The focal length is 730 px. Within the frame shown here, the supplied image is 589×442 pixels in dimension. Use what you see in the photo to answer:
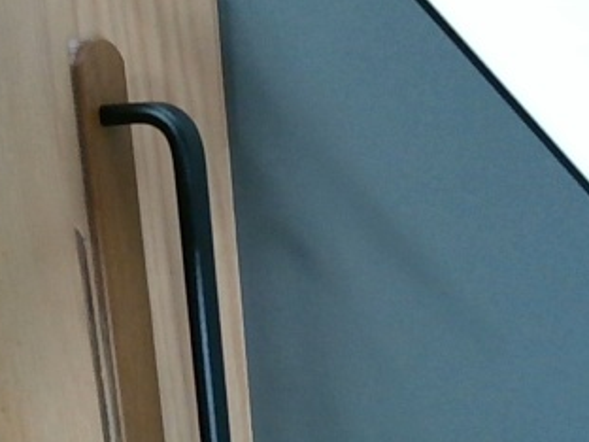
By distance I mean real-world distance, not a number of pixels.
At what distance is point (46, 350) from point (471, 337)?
220 mm

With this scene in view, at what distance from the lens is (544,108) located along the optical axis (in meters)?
0.328

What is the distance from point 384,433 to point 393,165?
5.50 inches

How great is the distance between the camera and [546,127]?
329 mm

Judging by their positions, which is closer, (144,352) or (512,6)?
(144,352)

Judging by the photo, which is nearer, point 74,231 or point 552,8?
point 74,231

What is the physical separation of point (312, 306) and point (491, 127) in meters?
0.124

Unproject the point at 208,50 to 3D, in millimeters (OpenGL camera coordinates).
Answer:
(-41, 81, -345)

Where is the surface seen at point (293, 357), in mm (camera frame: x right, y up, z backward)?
(-1, -73, -387)

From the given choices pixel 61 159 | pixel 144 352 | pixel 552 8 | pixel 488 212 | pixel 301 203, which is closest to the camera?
pixel 61 159

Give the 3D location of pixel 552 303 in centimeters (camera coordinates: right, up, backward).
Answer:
(11.8, -3.8, -34.6)

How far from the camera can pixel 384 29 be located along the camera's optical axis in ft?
1.123

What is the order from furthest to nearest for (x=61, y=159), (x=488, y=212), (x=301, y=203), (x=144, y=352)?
(x=301, y=203), (x=488, y=212), (x=144, y=352), (x=61, y=159)

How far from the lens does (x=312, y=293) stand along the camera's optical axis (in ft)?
1.237

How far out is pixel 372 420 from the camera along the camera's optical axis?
382 mm

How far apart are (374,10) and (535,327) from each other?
165 mm

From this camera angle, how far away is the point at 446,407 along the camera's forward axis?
370 millimetres

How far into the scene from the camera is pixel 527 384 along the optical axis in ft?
1.171

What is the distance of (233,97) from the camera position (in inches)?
14.50

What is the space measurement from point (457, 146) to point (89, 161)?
0.180 meters

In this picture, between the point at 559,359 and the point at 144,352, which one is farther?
the point at 559,359

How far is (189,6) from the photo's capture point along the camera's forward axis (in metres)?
0.325
